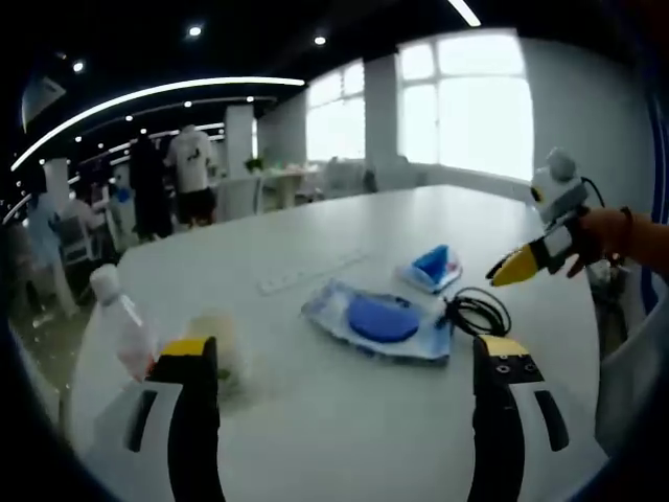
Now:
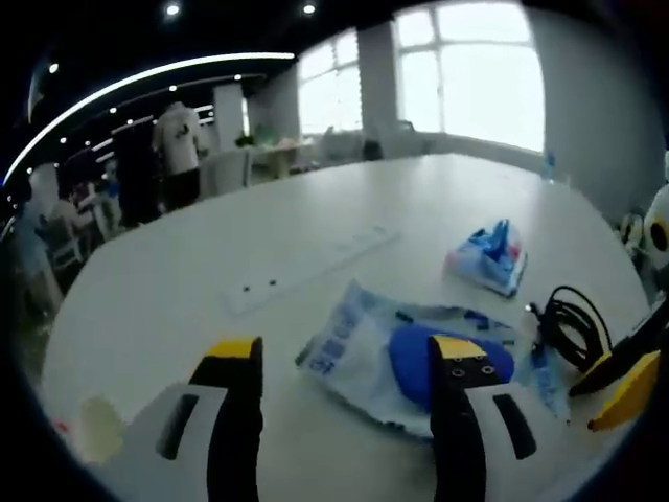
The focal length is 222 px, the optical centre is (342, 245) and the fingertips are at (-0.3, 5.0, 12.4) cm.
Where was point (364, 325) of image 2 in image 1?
[336, 297]
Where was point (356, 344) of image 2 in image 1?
[331, 304]
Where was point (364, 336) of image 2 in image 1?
[335, 301]
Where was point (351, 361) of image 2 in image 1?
[328, 311]
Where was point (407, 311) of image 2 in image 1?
[361, 293]
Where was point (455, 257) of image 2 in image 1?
[400, 267]
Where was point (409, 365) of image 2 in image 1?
[356, 315]
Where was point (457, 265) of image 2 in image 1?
[400, 272]
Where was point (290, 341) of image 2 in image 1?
[296, 304]
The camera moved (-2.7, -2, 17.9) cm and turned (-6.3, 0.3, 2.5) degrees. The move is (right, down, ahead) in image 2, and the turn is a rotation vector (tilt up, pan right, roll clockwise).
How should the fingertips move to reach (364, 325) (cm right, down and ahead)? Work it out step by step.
Same point in image 1: (336, 297)
Lens distortion: small
With the camera's turn undone = (336, 297) rotated by (6.3, -0.3, -2.5) degrees = (337, 272)
Parallax in y = 272 - 325 = -53 px
Pixels from centre = 272 - 245 = 27 px
Depth = (focal length * move down - pixels from centre * move ahead) / parallax = (222 * (-2) - 27 * 17.9) / (-53) = (-444 - 483.3) / (-53) = -927.3 / (-53) = 17.5 cm
Right of the camera ≈ 1.8 cm
Down from the camera ≈ 6.7 cm
Offset = (right, down, depth) - fingertips = (1.8, 6.7, 17.5) - (-0.3, 5.0, 12.4) = (2.1, 1.7, 5.1) cm
Would closing now pinch that exact spot? no
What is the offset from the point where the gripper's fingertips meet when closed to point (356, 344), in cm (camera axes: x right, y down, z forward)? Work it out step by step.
Same point in image 1: (331, 304)
Lens distortion: small
With the camera's turn undone = (331, 304) rotated by (6.3, -0.3, -2.5) degrees = (332, 279)
Parallax in y = 279 - 344 = -65 px
Pixels from centre = 279 - 245 = 34 px
Depth = (focal length * move down - pixels from centre * move ahead) / parallax = (222 * (-2) - 34 * 17.9) / (-65) = (-444 - 608.6) / (-65) = -1052.6 / (-65) = 16.2 cm
Right of the camera ≈ 1.1 cm
Down from the camera ≈ 7.8 cm
Offset = (right, down, depth) - fingertips = (1.1, 7.8, 16.2) - (-0.3, 5.0, 12.4) = (1.4, 2.8, 3.8) cm
Would closing now pinch that exact spot? no
